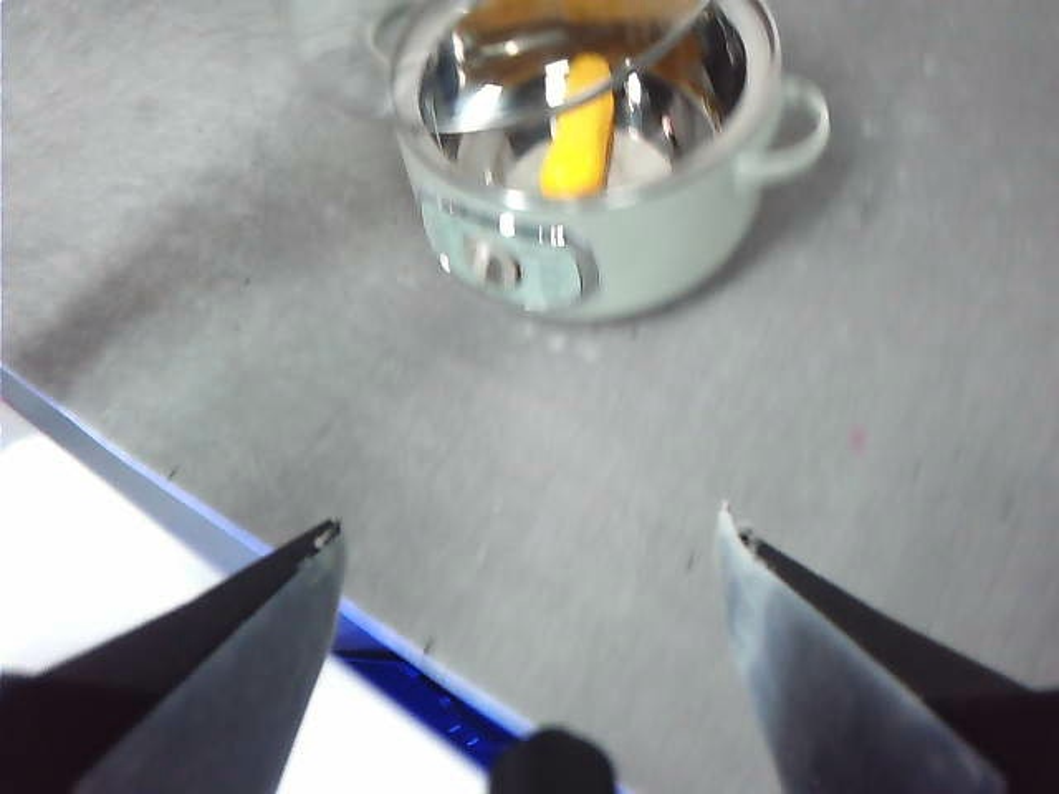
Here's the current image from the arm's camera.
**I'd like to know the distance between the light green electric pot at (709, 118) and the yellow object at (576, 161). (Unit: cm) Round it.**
10

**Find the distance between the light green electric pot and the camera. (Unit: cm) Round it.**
50

